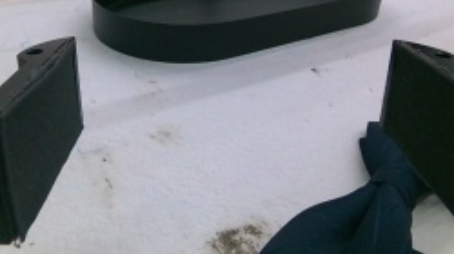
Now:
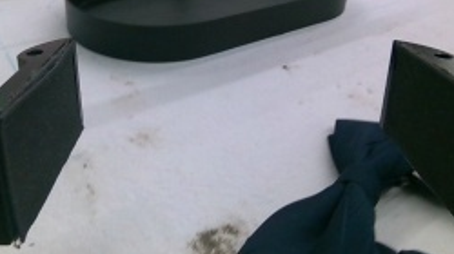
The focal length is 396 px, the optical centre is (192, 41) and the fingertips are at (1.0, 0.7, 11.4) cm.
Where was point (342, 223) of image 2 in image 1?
[374, 224]
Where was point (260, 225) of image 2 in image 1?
[284, 225]
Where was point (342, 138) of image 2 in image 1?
[373, 141]
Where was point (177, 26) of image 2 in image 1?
[203, 26]
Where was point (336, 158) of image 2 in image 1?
[368, 161]
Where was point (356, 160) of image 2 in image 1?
[390, 162]
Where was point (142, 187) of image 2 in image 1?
[161, 184]
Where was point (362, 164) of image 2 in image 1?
[396, 166]
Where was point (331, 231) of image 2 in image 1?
[362, 232]
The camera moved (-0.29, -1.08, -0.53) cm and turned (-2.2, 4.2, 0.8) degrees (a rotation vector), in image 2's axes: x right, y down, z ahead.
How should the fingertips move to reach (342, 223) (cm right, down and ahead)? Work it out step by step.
Same point in image 1: (374, 224)
Lens distortion: small
Corrected for the turn = (374, 224) rotated by (2.2, -4.2, -0.8) degrees = (340, 198)
Disparity in y = 198 - 223 = -25 px
Pixels from centre = 198 - 41 = 157 px
Depth = (focal length * move down - pixels from centre * move ahead) / disparity = (396 * (-1.08) - 157 * (-0.53)) / (-25) = (-427.68 - (-83.21)) / (-25) = -344.47 / (-25) = 13.8 cm
Right of the camera = (x - centre x) * depth / focal length = (342 - 192) * 13.8 / 396 = 5.2 cm
Down from the camera = (y - centre y) * depth / focal length = (223 - 41) * 13.8 / 396 = 6.3 cm
From the fingertips = (right, down, depth) - fingertips = (5.2, 6.3, 13.8) - (1.0, 0.7, 11.4) = (4.2, 5.6, 2.4) cm
Between the fingers? no
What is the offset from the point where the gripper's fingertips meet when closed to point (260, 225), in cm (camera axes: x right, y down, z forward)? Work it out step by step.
Same point in image 1: (284, 225)
Lens distortion: small
Corrected for the turn = (284, 225) rotated by (2.2, -4.2, -0.8) degrees = (255, 203)
Disparity in y = 203 - 225 = -22 px
Pixels from centre = 203 - 41 = 162 px
Depth = (focal length * move down - pixels from centre * move ahead) / disparity = (396 * (-1.08) - 162 * (-0.53)) / (-22) = (-427.68 - (-85.86)) / (-22) = -341.82 / (-22) = 15.5 cm
Right of the camera = (x - centre x) * depth / focal length = (260 - 192) * 15.5 / 396 = 2.7 cm
Down from the camera = (y - centre y) * depth / focal length = (225 - 41) * 15.5 / 396 = 7.2 cm
From the fingertips = (right, down, depth) - fingertips = (2.7, 7.2, 15.5) - (1.0, 0.7, 11.4) = (1.7, 6.5, 4.1) cm
Between the fingers? no
